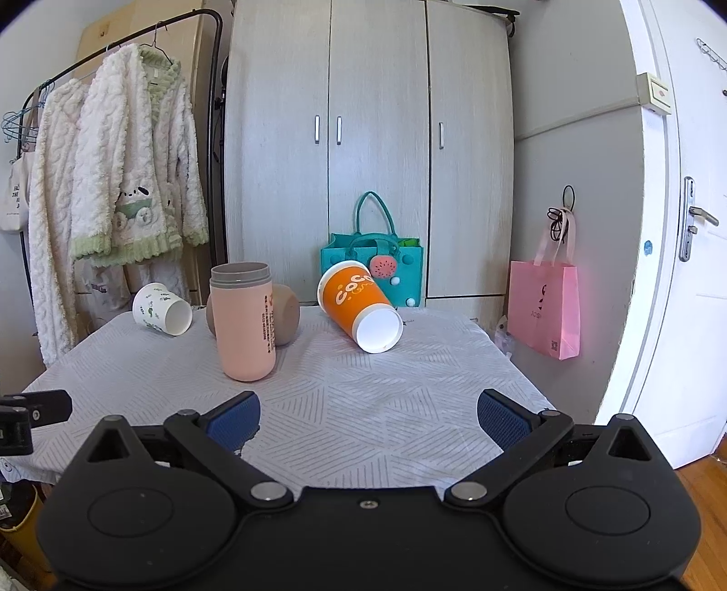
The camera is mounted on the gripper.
If the image were rotated 180 degrees, which side of the orange paper cup seen at (349, 296) would the small white cup seen at (160, 310) be on, right or left? Answer: Right.
In the camera's image, would moving the orange paper cup seen at (349, 296) straight to the left head it toward the small white cup seen at (160, 310)? Answer: Yes.
